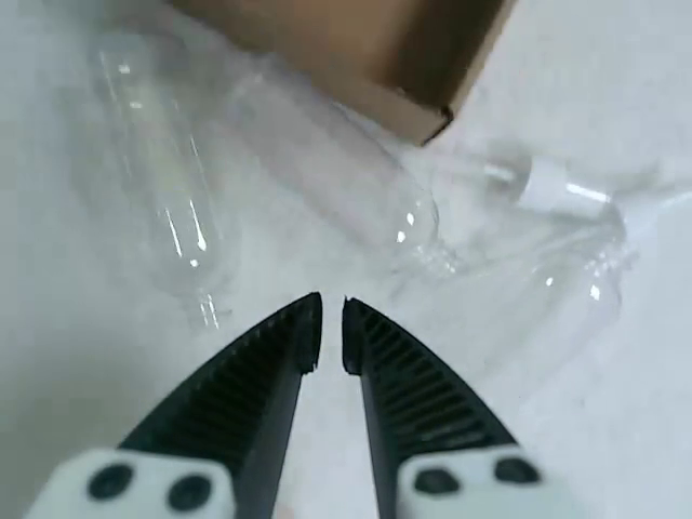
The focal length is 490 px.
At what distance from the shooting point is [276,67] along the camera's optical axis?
22.4 centimetres

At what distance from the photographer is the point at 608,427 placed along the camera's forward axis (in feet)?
0.81

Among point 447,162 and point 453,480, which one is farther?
point 447,162

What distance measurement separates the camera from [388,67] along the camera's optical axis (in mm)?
243

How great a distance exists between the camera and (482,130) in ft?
0.81

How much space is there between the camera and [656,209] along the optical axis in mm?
258

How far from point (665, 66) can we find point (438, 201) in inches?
5.90

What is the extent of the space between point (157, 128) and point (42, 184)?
0.181ft

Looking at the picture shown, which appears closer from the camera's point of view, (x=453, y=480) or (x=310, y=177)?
(x=453, y=480)

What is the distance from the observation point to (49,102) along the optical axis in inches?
8.43

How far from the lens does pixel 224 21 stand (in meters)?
0.21

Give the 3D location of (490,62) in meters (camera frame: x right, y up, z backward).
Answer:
(0.069, 0.101, -0.249)

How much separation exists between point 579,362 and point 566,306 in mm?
29

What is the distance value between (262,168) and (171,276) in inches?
2.52

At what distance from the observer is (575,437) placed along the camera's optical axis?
0.25 metres

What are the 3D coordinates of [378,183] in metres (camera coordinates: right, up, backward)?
(0.012, 0.036, -0.230)

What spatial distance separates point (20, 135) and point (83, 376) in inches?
4.31

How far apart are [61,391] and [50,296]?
1.68 inches

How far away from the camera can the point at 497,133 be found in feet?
0.81

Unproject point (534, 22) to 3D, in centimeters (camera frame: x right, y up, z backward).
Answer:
(9.2, 12.2, -25.1)

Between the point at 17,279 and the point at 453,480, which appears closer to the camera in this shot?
the point at 453,480
